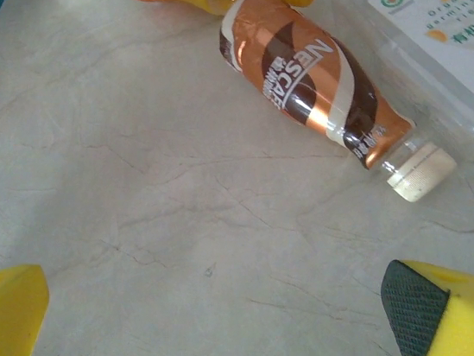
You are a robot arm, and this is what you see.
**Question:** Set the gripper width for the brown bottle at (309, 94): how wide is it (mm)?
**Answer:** 45 millimetres

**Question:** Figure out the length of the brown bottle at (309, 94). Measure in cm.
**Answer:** 16.2 centimetres

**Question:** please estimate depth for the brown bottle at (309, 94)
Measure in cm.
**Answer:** 19.7 centimetres

